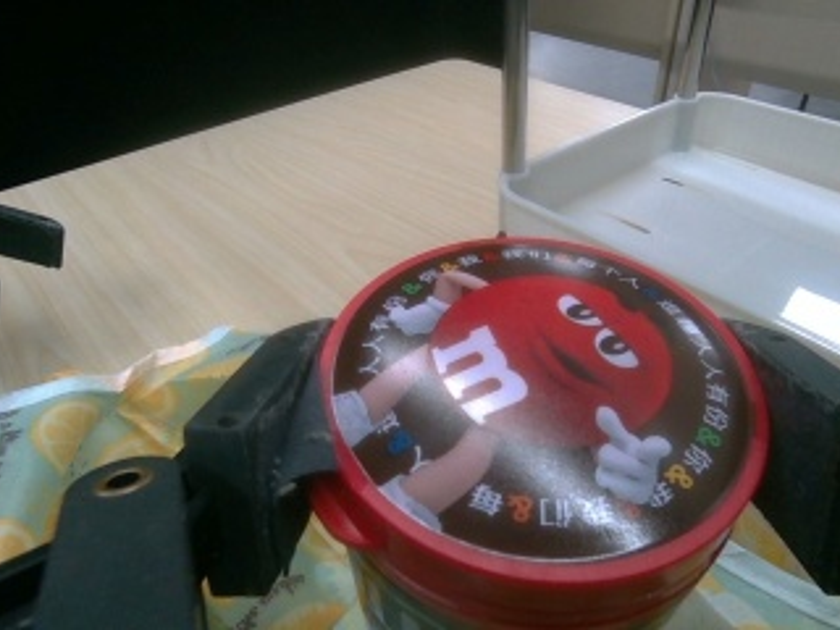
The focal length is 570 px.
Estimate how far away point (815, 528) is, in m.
0.073
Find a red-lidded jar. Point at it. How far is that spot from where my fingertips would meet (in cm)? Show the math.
Where the fingertips would meet: pixel (516, 348), depth: about 11.2 cm
Red-lidded jar: pixel (547, 413), depth: about 7.5 cm
Ahead = object depth - fingertip depth = 7.5 - 11.2 = -3.7 cm
Right of the fingertips: about 0.1 cm
Down from the fingertips: about 0.6 cm
Distance = sqrt(ahead^2 + right^2 + down^2) = sqrt((-3.7)^2 + 0.1^2 + 0.6^2) = 3.7 cm
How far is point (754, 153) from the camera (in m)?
0.382
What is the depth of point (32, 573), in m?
0.058
